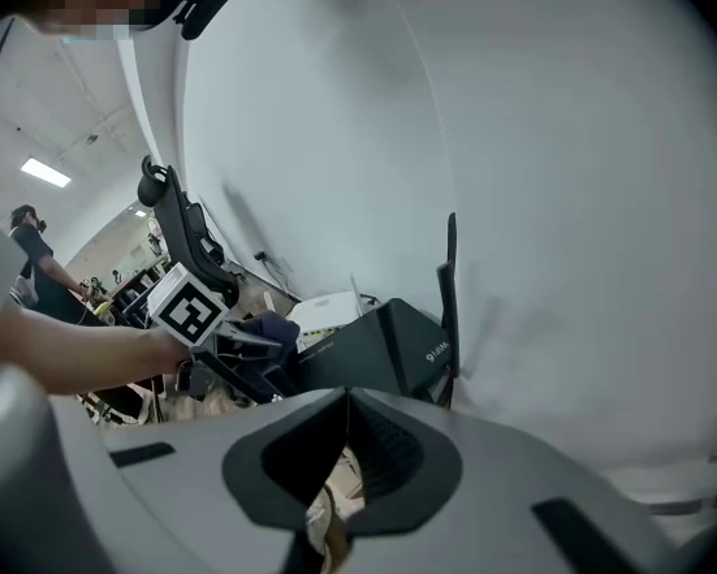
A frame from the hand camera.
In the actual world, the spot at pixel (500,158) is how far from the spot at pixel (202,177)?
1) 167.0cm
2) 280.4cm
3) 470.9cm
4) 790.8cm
1

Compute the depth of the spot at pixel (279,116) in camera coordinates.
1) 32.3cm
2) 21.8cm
1

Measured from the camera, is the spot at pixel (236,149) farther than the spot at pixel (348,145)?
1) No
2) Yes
2

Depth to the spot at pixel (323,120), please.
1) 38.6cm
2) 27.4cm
2

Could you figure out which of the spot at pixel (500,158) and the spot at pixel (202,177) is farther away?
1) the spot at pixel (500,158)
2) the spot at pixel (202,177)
2

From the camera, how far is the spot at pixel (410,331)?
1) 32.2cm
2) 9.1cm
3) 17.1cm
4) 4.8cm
1

